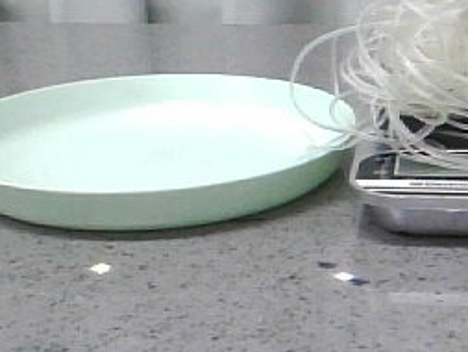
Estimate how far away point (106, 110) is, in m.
0.486
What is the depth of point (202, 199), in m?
0.341
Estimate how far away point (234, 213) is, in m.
0.353
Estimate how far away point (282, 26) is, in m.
0.781
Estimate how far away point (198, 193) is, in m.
0.340
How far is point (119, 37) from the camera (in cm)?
77.0
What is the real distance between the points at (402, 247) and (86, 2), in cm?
52.9
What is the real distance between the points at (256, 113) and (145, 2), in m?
0.370
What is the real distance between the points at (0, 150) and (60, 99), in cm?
5.1
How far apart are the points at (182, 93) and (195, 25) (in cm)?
34.0
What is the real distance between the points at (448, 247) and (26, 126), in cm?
24.0
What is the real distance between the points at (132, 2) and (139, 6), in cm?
0.9
